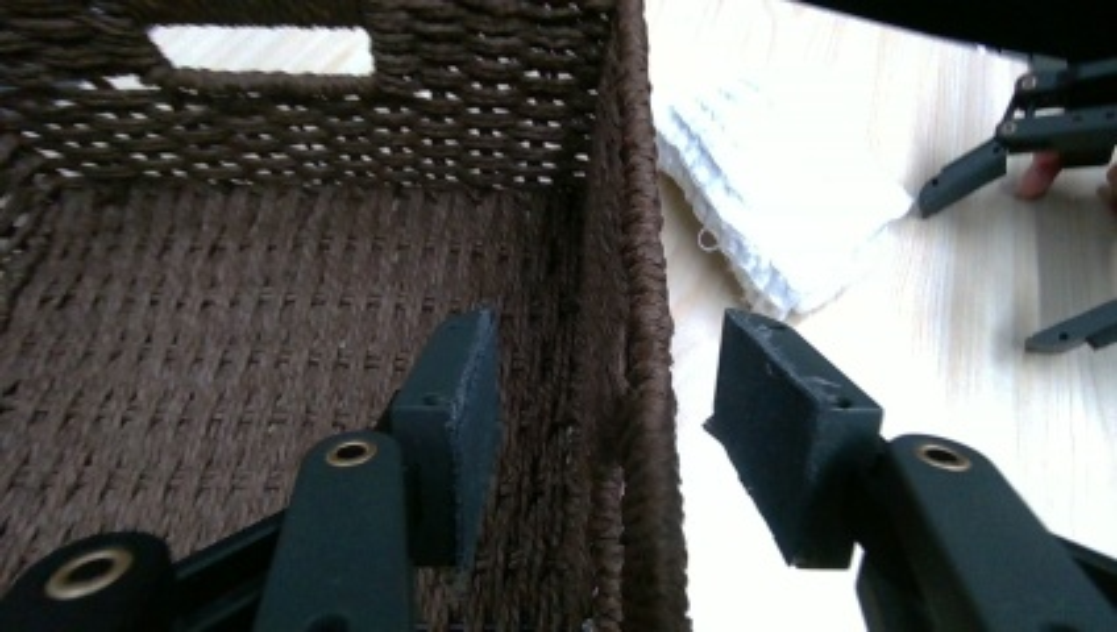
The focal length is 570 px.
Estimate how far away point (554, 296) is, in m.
0.25
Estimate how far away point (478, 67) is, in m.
0.21
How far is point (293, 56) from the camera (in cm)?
33.9
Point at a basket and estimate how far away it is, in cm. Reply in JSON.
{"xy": [256, 217], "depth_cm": 27.0}
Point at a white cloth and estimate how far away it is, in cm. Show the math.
Pixel: (794, 196)
Endpoints: (720, 85), (849, 280)
Size in pixels = sqrt((849 - 720)^2 + (280 - 85)^2) = 234 px
True size ≈ 10.5 cm
Distance = focal length * true size / size in pixels = 570 * 10.5 / 234 = 25.6 cm
